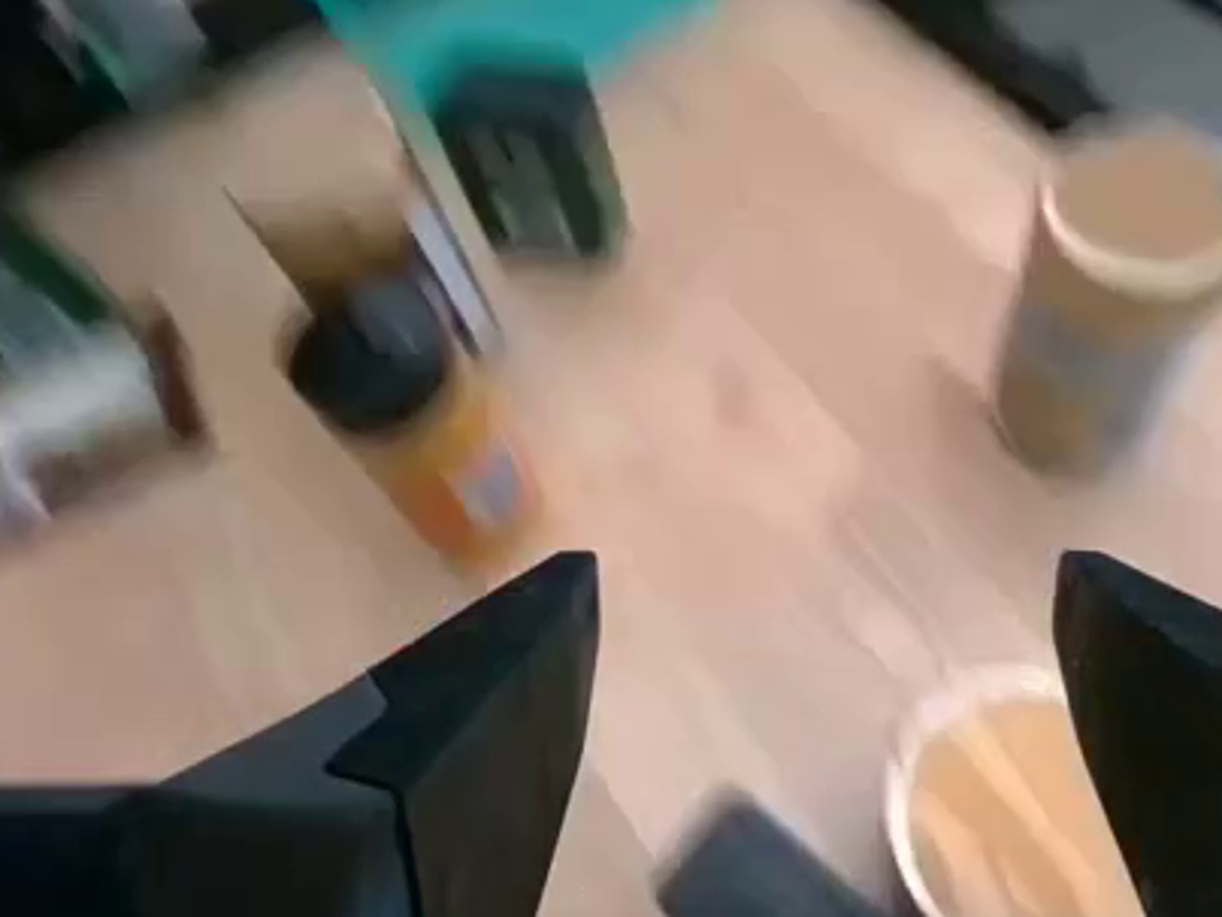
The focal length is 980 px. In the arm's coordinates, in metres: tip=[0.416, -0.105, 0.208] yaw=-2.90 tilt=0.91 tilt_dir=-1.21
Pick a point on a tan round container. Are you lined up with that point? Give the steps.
Tan round container: at (1014, 879)
Where the gripper would land if it went straight down: (873, 846)
Offset right in the image ~ 0.028 m
Offset up in the image ~ -0.020 m
Image right, in the arm's axes = (cos(yaw), sin(yaw)) = (cos(-2.90), sin(-2.90)) = (-0.971, -0.239)
Image up, in the arm's axes = (-sin(yaw), cos(yaw)) = (0.239, -0.971)
Move = offset right * image right + offset up * image up = 0.028 * (-0.971, -0.239) + (-0.020) * (0.239, -0.971) = (-0.032, 0.013) m
Goal = tip + move = (0.416, -0.105) + (-0.032, 0.013) = (0.384, -0.092) m
Distance to move = sqrt((-0.032)**2 + 0.013**2) = 0.035 m
Lined up (within 0.02 m)? 0.035 >= 0.02, so no
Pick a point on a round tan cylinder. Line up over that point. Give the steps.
Round tan cylinder: at (1141, 249)
Where the gripper would land if it went straight down: (873, 846)
Offset right in the image ~ 0.082 m
Offset up in the image ~ 0.132 m
Image right, in the arm's axes = (cos(yaw), sin(yaw)) = (cos(-2.90), sin(-2.90)) = (-0.971, -0.239)
Image up, in the arm's axes = (-sin(yaw), cos(yaw)) = (0.239, -0.971)
Move = offset right * image right + offset up * image up = 0.082 * (-0.971, -0.239) + 0.132 * (0.239, -0.971) = (-0.048, -0.148) m
Goal = tip + move = (0.416, -0.105) + (-0.048, -0.148) = (0.368, -0.253) m
Distance to move = sqrt((-0.048)**2 + (-0.148)**2) = 0.156 m
Already lined up (within 0.02 m)? 0.156 >= 0.02, so no
